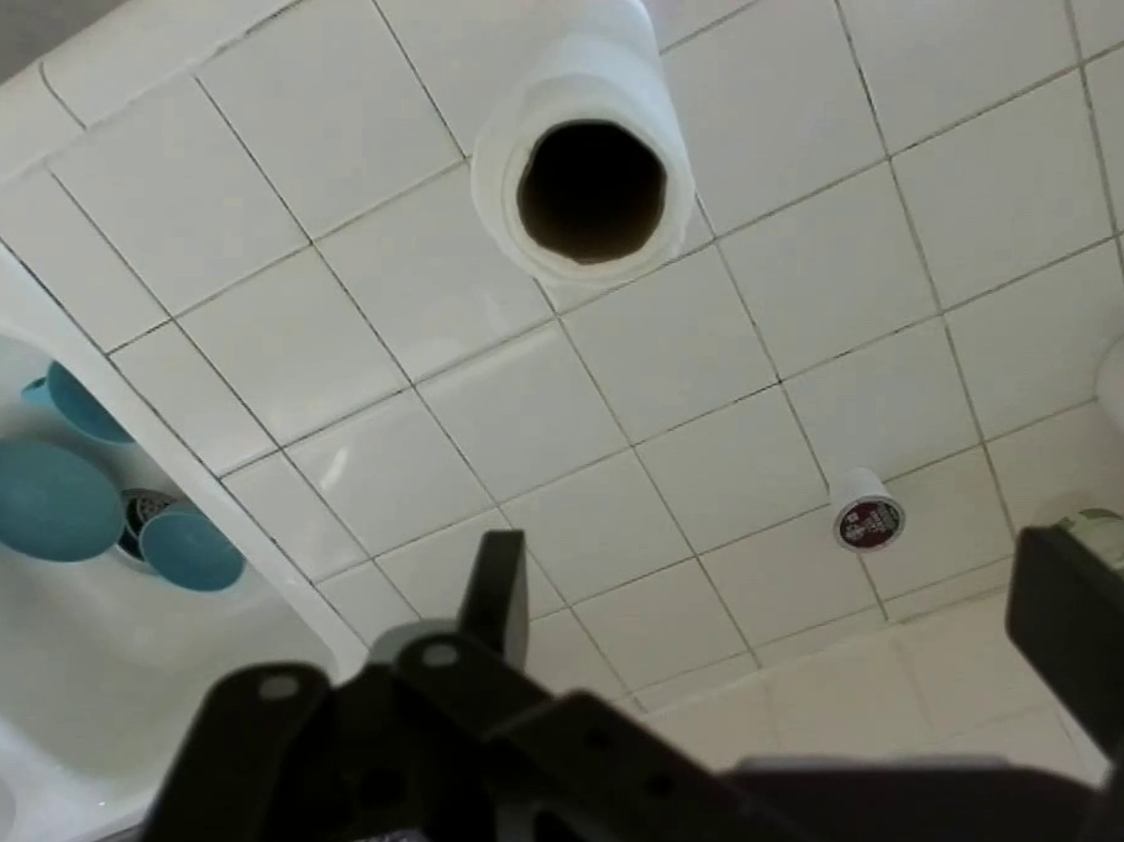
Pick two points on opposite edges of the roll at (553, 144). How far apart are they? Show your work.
Actual size ~ 6.1 cm
Endpoints: (474, 144), (684, 144)
Size in the image = 684 - 474 = 210 px
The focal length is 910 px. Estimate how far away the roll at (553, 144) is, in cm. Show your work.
Depth = focal length * actual size / size in the image = 910 * 6.1 / 210 = 26.4 cm
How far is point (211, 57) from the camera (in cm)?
50.5
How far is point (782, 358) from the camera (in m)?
0.61
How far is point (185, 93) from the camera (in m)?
0.52
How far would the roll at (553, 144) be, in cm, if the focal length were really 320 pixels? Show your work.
Depth = focal length * actual size / size in the image = 320 * 6.1 / 210 = 9.3 cm
